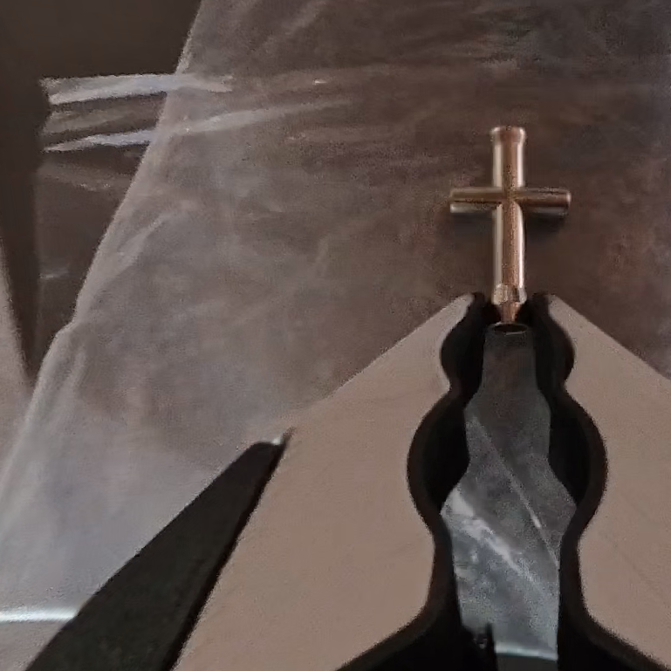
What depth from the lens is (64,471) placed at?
6.35 inches

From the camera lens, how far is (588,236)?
5.91 inches

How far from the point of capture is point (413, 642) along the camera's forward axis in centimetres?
6.7

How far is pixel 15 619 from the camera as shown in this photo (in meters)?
0.16

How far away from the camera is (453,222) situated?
15.8cm
